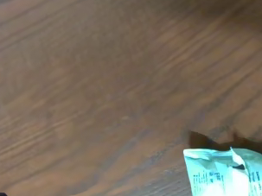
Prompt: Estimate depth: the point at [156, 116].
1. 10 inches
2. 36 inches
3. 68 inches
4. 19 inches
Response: 1. 10 inches

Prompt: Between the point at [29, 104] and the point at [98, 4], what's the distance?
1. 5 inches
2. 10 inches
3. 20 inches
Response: 1. 5 inches

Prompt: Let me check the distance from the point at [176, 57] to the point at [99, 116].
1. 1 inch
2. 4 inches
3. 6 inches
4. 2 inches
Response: 2. 4 inches

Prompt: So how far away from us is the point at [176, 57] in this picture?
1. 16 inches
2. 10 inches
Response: 2. 10 inches

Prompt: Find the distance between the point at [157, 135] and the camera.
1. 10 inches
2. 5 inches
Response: 1. 10 inches

